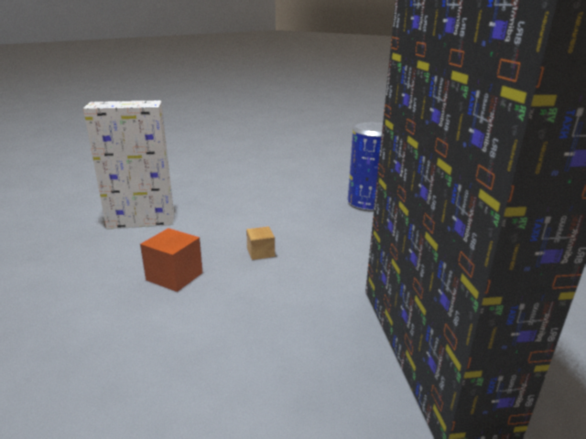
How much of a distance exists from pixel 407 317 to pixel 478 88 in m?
0.192

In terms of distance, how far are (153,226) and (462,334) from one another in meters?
0.460

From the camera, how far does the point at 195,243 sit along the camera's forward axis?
0.484 meters

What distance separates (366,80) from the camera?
1859mm

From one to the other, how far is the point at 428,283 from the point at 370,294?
15.0 centimetres

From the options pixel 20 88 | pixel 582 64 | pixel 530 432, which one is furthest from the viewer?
pixel 20 88

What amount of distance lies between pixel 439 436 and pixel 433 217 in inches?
6.03

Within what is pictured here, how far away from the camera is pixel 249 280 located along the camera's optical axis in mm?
497

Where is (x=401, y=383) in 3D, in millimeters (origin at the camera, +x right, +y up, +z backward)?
(90, -136, -364)

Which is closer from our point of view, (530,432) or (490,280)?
(490,280)

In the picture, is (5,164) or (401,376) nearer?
(401,376)

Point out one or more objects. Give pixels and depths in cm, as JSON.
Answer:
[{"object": "block", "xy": [171, 259], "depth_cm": 45.7}, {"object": "box", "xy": [131, 163], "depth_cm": 57.0}, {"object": "cube", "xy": [260, 242], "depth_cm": 52.7}]

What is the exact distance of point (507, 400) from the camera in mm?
284

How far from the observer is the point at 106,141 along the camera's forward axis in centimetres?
55.3

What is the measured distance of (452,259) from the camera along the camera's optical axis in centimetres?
27.7

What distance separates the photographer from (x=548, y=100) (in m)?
0.197

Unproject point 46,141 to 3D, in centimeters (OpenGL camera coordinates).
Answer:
(-54.9, 17.4, -98.0)

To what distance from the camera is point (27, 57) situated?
2447 millimetres
